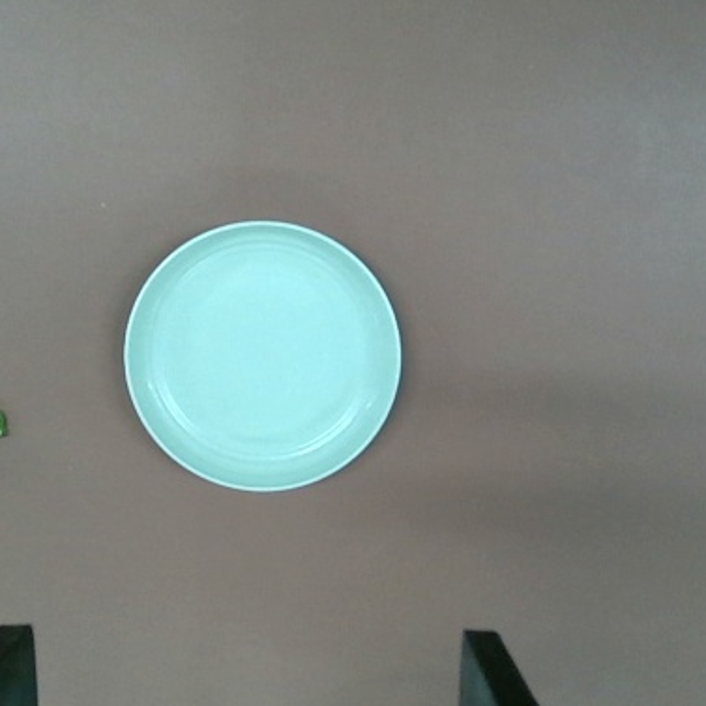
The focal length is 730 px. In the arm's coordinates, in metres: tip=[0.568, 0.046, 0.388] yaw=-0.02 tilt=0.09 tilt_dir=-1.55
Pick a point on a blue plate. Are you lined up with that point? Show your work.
Blue plate: at (263, 353)
Spot straight below the gripper: (280, 357)
Error right in the picture ≈ -0.013 m
Error up in the picture ≈ 0.003 m
Picture right, in the arm's axes = (cos(yaw), sin(yaw)) = (cos(-0.02), sin(-0.02)) = (1.000, -0.020)
Picture up, in the arm's axes = (-sin(yaw), cos(yaw)) = (0.020, 1.000)
Move = error right · picture right + error up · picture up = -0.013 · (1.000, -0.020) + 0.003 · (0.020, 1.000) = (-0.013, 0.003) m
New position = tip + move = (0.568, 0.046) + (-0.013, 0.003) = (0.555, 0.049) m
Length of the move = √((-0.013)² + 0.003²) = 0.013 m
Lined up (within 0.02 m)? 0.013 < 0.02, so yes
